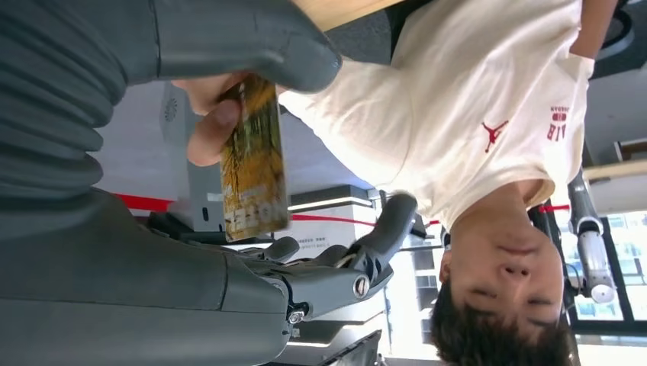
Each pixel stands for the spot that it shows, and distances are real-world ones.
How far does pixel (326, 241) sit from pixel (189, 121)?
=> 4.37 meters
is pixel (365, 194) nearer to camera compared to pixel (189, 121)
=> no
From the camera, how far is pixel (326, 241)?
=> 5.34 meters
